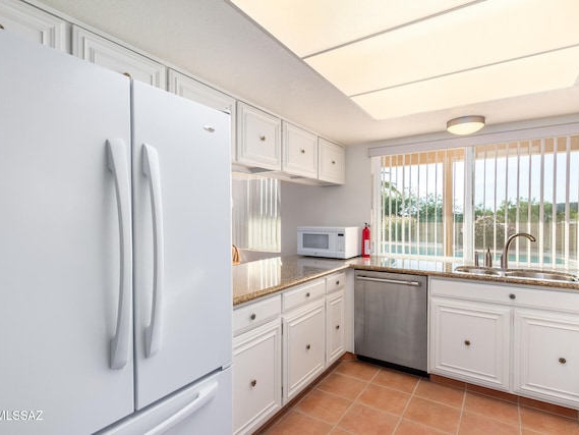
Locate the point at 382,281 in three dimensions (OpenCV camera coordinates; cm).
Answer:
(80, 55, 276)

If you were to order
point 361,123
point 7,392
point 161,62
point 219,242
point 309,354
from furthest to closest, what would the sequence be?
point 361,123, point 309,354, point 161,62, point 219,242, point 7,392

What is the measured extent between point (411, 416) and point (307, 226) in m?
2.04

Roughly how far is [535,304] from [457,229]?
1.01 metres

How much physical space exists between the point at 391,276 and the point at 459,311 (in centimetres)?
55

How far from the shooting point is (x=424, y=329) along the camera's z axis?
2604 mm

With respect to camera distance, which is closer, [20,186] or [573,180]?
[20,186]

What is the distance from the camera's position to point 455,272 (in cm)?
252

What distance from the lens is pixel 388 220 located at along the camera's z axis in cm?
346

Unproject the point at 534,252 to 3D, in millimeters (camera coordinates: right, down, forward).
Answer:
(2084, 295, 2761)

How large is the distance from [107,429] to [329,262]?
2.35 m

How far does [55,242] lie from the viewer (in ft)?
2.50

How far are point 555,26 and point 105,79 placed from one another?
189cm

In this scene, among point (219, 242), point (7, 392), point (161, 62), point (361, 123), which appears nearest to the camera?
point (7, 392)

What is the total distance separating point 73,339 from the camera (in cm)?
79

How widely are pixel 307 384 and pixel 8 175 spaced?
2.23m

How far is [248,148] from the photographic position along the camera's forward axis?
2.25 meters

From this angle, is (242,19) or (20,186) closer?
(20,186)

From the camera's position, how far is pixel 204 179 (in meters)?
1.16

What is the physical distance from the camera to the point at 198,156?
114 cm

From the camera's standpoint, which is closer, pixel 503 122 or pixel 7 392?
pixel 7 392

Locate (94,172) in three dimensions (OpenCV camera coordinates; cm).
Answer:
(-52, -12, 83)

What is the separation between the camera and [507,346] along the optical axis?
232 cm
